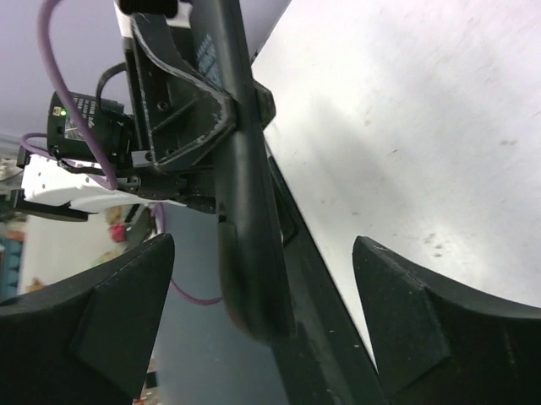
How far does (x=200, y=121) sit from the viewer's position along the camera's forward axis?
0.558 ft

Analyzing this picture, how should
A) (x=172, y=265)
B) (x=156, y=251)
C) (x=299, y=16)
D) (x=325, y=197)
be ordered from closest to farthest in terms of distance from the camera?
1. (x=156, y=251)
2. (x=172, y=265)
3. (x=325, y=197)
4. (x=299, y=16)

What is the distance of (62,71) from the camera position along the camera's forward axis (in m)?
0.557

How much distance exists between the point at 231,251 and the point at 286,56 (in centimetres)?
44.5

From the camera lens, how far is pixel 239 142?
151mm

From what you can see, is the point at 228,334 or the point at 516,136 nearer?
the point at 516,136

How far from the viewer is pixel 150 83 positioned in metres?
0.205

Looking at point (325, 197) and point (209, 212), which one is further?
point (209, 212)

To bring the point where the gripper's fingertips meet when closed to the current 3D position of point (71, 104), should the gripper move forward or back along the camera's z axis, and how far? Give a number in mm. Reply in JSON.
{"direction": "forward", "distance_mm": 100}

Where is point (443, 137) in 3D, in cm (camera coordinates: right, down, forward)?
(16.3, -5.9, 30.8)

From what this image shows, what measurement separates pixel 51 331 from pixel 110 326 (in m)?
0.026

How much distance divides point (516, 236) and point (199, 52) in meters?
0.261

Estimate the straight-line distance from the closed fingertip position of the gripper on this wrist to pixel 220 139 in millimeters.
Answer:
54

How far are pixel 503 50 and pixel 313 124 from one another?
0.220m

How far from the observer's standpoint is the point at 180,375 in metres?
0.618

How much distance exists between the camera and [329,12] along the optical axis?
0.458 meters

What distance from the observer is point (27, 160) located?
438mm

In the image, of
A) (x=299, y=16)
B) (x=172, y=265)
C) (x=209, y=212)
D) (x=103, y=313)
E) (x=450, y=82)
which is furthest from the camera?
(x=299, y=16)

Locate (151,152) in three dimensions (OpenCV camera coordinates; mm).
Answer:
(-71, -30, 200)

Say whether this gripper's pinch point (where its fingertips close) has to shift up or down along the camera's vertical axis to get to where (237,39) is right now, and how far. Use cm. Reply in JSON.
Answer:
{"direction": "up", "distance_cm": 9.5}

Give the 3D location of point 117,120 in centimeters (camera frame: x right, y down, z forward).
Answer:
(-12.4, -6.7, 27.1)

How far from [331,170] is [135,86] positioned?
25.5cm

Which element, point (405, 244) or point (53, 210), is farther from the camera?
point (53, 210)

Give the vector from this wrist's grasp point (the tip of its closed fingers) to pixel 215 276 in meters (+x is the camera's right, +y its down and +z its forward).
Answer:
(-0.090, 0.111, 0.428)

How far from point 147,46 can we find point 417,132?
259 millimetres

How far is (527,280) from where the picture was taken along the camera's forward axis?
0.242 m

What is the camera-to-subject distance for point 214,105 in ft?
0.503
